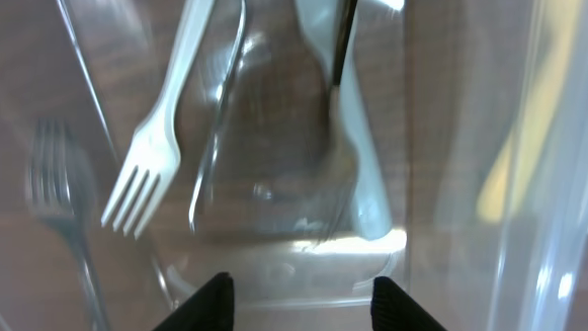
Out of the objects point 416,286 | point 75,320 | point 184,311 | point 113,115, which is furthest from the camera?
point 75,320

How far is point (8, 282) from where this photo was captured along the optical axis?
0.765ft

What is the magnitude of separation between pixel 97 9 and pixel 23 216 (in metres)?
0.140

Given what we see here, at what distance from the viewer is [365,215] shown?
19.2 cm

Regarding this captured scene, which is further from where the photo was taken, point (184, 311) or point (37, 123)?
point (37, 123)

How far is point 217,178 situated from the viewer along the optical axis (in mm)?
190

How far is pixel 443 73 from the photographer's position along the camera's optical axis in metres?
0.159

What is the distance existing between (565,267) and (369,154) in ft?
0.480

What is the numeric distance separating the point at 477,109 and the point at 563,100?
4.0 centimetres

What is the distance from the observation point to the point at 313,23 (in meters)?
0.156

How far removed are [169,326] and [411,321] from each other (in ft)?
0.157

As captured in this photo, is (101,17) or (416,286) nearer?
(101,17)

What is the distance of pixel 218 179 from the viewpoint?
0.190m

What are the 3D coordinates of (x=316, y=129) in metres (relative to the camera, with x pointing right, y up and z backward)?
(0.012, 0.019, -0.175)

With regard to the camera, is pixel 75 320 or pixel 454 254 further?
pixel 75 320

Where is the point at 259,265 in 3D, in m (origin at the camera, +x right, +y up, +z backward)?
(-0.022, -0.065, -0.212)

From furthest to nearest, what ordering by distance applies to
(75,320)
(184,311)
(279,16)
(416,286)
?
(75,320) → (416,286) → (279,16) → (184,311)

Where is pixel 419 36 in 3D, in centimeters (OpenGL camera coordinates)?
(5.9, 6.1, -15.4)

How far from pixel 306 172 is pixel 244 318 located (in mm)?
120

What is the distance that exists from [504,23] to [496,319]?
187 mm

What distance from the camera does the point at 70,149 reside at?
0.623ft

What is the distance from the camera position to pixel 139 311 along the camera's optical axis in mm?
235

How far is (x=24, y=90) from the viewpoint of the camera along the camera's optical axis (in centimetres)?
17.9
